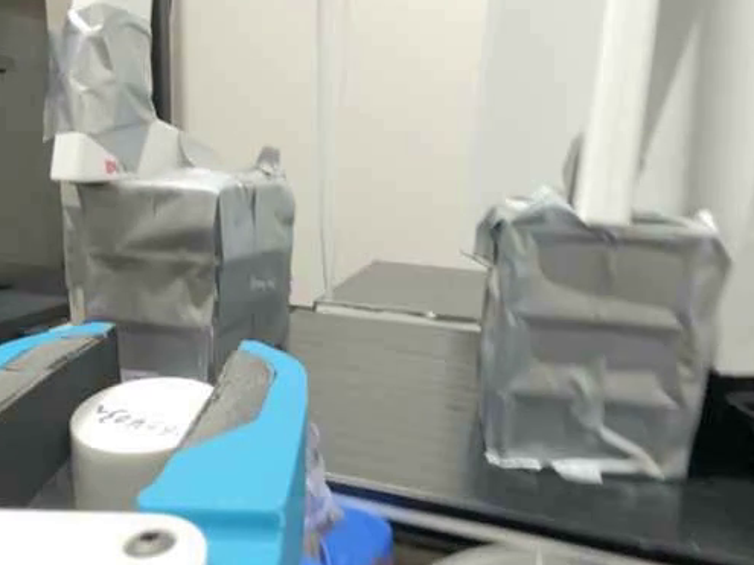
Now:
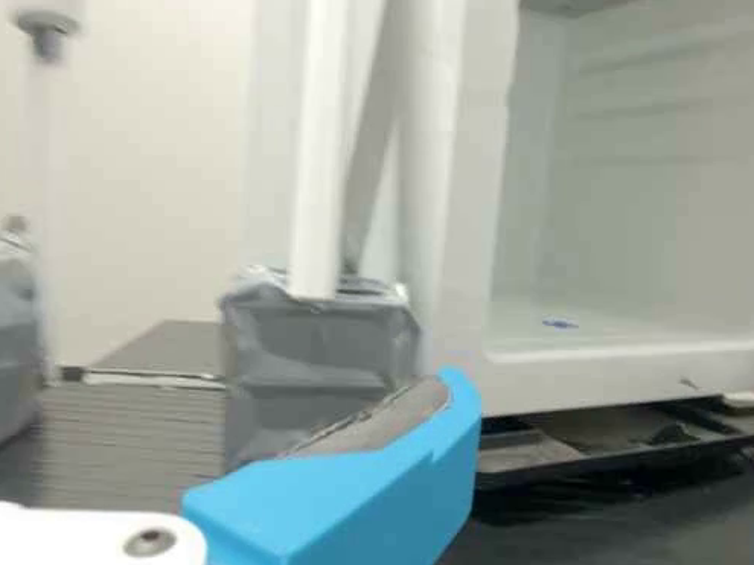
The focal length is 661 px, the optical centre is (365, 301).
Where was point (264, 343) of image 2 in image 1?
[544, 271]
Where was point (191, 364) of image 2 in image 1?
[413, 302]
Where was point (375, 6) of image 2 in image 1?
out of view
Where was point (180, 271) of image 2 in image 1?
[380, 216]
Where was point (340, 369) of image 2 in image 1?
[628, 305]
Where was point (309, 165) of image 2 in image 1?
[612, 73]
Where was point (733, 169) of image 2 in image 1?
out of view
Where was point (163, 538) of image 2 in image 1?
on the gripper
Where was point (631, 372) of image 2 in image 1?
out of view
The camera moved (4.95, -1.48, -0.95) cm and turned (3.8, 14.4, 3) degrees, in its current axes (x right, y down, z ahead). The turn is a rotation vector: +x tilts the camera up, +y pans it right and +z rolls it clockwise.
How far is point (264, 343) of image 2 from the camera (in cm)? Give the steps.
Same point in image 1: (544, 271)
Lens distortion: small
Without the rotation = (544, 271) rotated by (-3.8, -14.4, -3) degrees = (373, 311)
Parallax in x = 373 − 264 = 109 px
Pixels from centre = 373 − 365 = 8 px
Depth = (focal length × move right − pixels from centre × move ahead) ÷ parallax = (661 × 4.95 − 8 × (-0.95)) ÷ 109 = (3271.95 − (-7.6)) ÷ 109 = 3279.55 ÷ 109 = 30.1 cm
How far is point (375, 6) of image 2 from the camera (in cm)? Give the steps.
Same point in image 1: out of view, so can't triangulate
Depth ≈ 38.4 cm
